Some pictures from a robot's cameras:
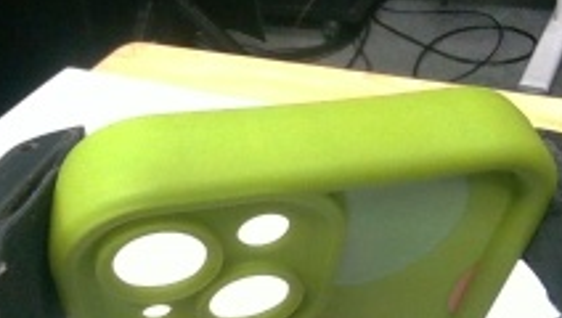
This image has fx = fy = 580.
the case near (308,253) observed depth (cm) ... 8.4
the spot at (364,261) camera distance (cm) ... 8.8
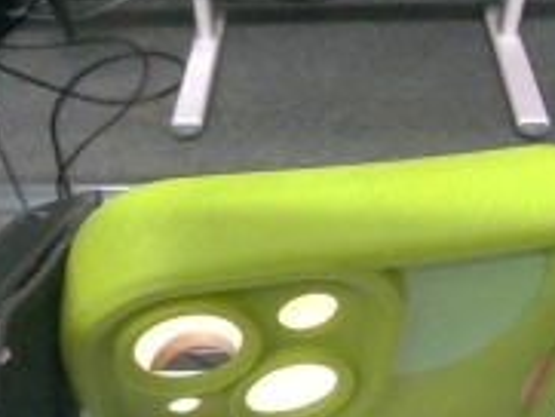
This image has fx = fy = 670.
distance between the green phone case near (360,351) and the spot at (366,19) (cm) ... 173.0
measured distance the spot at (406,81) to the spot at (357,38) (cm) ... 20.1
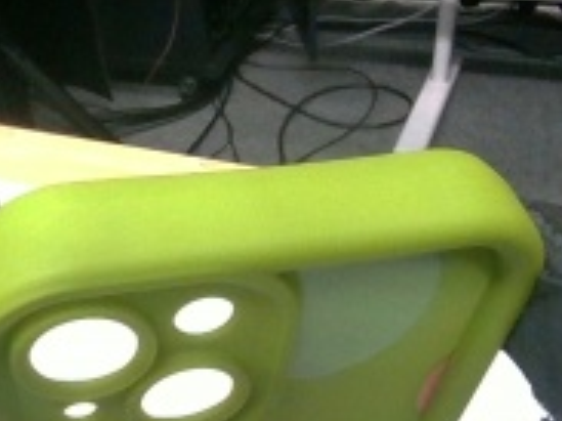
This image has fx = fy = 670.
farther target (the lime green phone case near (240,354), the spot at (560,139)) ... spot at (560,139)
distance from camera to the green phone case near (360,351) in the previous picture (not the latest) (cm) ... 8.5
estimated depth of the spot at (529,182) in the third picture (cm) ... 150.3
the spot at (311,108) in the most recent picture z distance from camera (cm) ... 173.9
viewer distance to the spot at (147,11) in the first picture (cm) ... 153.4
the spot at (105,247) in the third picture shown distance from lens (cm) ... 6.9
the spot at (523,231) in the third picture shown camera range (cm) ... 8.2
